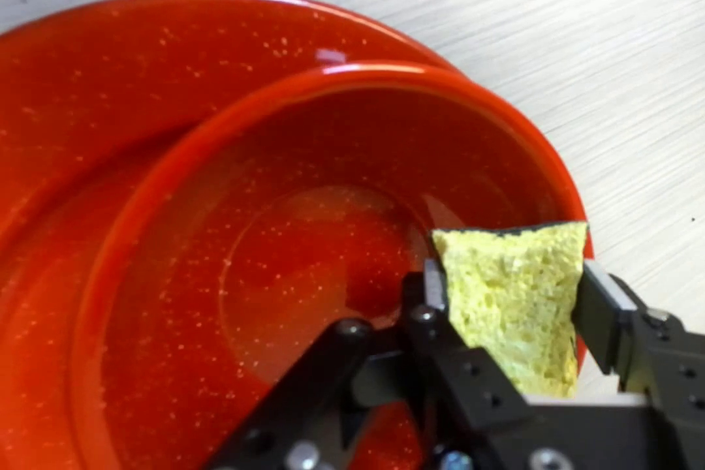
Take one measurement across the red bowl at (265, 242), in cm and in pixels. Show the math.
Real size ~ 14.0 cm
Opposite edges: (69, 376), (503, 101)
Apparent size = sqrt((503 - 69)**2 + (376 - 101)**2) = 514 px
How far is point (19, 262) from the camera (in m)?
0.135
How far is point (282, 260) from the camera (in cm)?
17.3
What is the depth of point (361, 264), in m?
0.185
